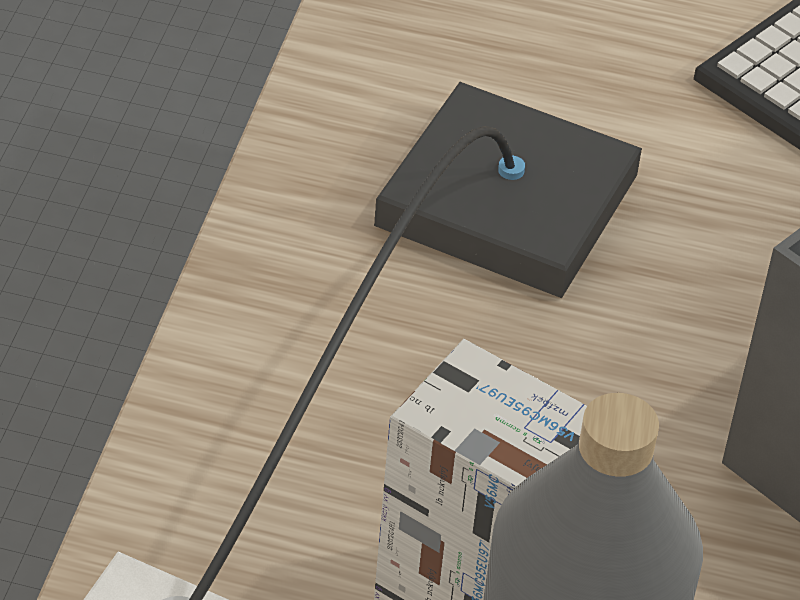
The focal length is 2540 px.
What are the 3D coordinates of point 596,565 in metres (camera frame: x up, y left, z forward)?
(-0.106, -0.079, 1.018)

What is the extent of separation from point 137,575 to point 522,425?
0.20 m

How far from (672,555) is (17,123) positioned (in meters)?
1.64

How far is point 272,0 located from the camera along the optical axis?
272.4 cm

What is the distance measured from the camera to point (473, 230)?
1.47 meters

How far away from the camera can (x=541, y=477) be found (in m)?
1.04

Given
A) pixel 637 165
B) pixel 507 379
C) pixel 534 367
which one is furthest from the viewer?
pixel 637 165

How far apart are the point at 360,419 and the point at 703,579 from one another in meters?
0.21

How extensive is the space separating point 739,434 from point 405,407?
247 millimetres

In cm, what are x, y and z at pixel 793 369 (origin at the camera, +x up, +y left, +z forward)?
(-3.6, -20.3, 130.7)

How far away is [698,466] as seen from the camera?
4.564 feet

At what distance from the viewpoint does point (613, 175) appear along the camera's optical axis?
1505 mm

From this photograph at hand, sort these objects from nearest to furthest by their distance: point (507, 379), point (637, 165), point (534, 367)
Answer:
point (507, 379)
point (534, 367)
point (637, 165)

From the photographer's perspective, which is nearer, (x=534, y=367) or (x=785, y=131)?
(x=534, y=367)

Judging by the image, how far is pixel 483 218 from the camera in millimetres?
1474

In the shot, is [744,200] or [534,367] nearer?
[534,367]

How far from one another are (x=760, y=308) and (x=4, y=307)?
1231mm

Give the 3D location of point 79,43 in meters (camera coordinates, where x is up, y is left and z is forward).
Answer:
(0.269, 0.336, 2.658)

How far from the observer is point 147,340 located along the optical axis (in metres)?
2.38

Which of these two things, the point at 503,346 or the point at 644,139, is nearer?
the point at 503,346

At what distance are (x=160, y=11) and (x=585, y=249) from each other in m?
1.30

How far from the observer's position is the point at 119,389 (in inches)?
92.02

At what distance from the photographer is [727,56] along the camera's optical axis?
160.0 centimetres
